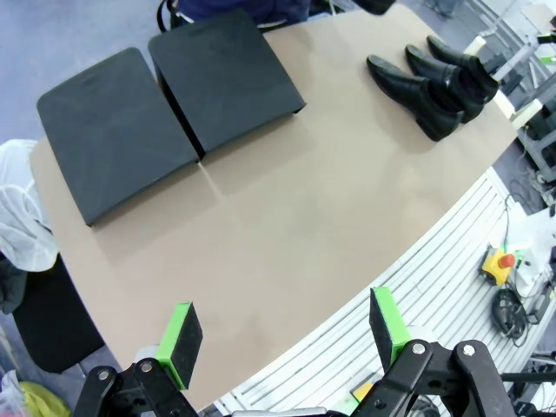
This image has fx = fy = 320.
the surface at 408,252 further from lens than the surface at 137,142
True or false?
True.
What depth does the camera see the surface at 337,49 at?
71.9 cm.
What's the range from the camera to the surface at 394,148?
65.4 cm.
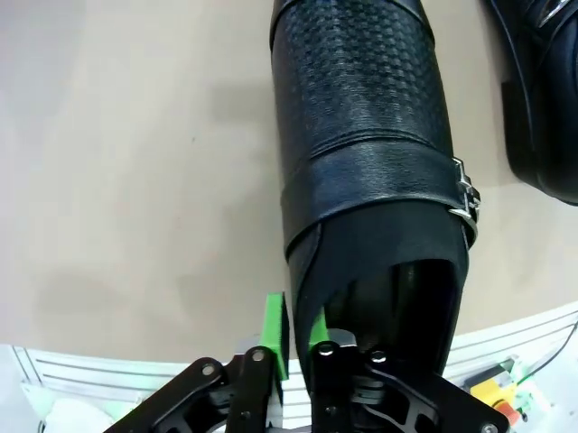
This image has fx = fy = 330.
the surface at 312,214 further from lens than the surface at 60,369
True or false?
False.
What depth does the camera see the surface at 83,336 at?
20.0 cm.
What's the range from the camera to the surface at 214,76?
16.1 cm.
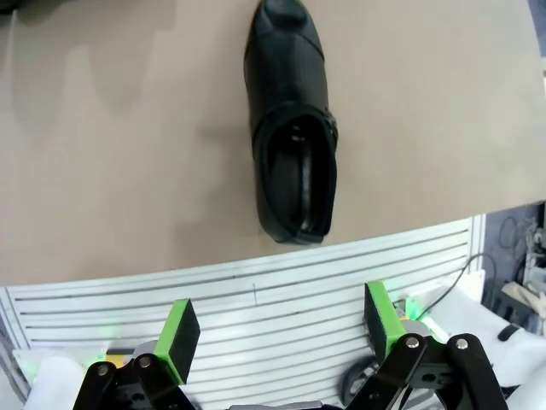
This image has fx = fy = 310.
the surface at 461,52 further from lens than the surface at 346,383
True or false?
False.
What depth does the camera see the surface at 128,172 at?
30.7 cm.
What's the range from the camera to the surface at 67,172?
29.0 cm.
